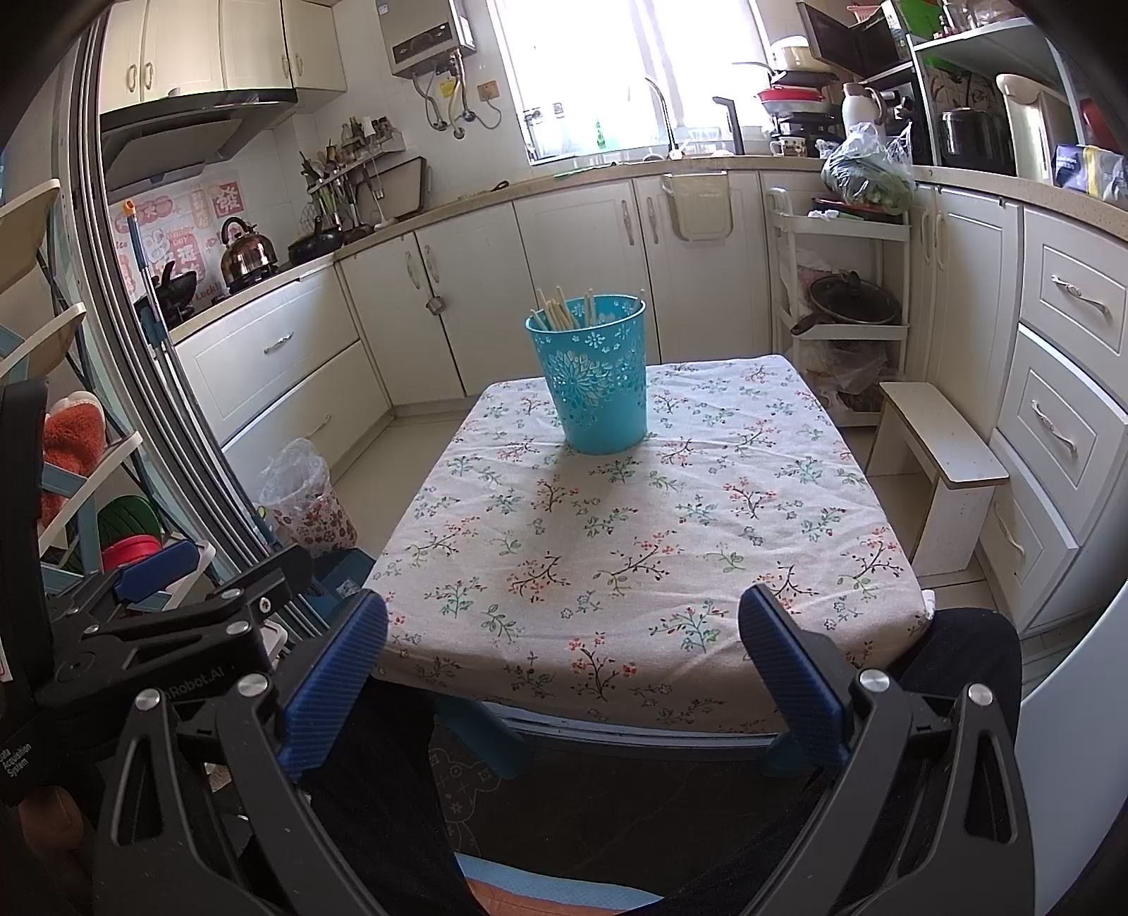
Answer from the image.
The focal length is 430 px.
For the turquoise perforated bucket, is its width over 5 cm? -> Yes.
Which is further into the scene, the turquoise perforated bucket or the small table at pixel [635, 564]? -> That would be the turquoise perforated bucket.
